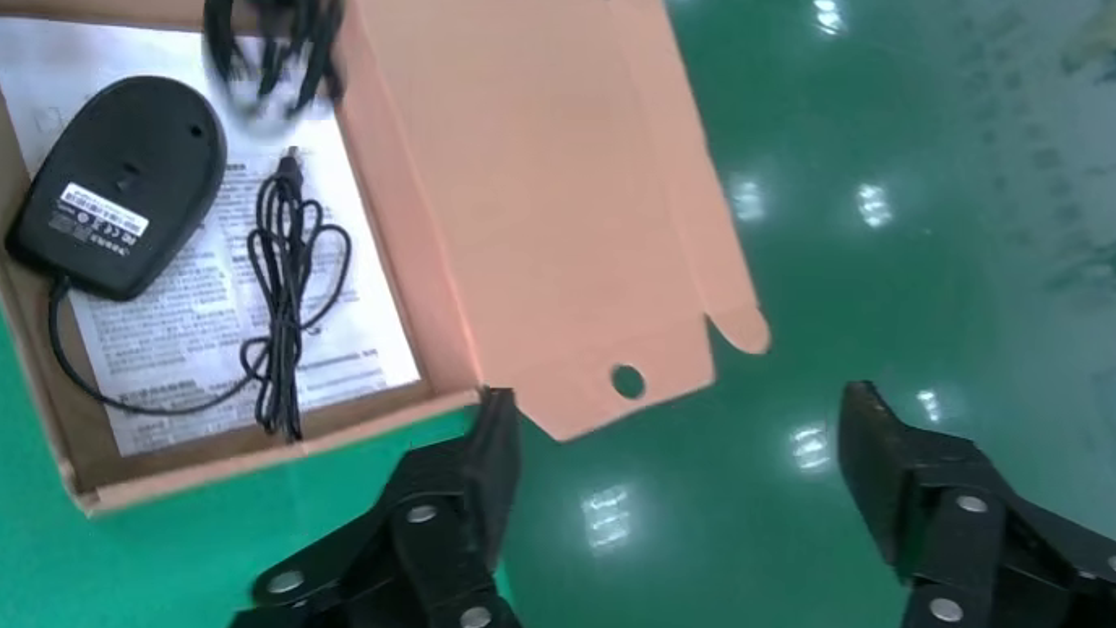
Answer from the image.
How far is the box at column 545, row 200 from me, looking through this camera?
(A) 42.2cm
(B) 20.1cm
(A) 42.2cm

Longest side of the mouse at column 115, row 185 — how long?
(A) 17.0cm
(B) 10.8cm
(B) 10.8cm

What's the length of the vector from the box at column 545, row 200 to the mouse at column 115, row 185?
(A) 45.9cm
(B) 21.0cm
(B) 21.0cm

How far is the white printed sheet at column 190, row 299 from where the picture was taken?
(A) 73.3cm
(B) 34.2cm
(B) 34.2cm

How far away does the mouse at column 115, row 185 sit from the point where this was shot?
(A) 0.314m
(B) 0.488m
(A) 0.314m

